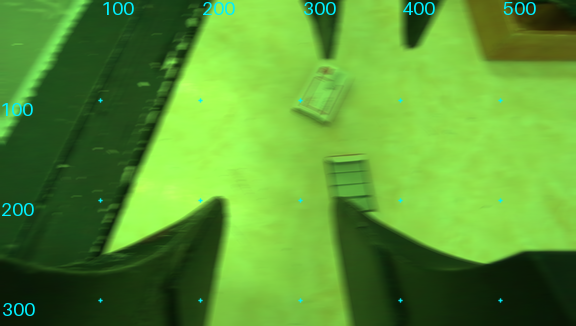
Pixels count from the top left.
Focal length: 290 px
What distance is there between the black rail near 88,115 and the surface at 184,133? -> 3.7 in
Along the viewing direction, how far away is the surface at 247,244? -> 10.9 in
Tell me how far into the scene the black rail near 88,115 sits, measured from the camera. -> 11.3 in
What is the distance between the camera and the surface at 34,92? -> 11.2 in
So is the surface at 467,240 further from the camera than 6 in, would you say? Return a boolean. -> true
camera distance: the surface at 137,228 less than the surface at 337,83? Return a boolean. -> true
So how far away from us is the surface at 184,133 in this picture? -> 11.8 in
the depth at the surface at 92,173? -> 10.8 in
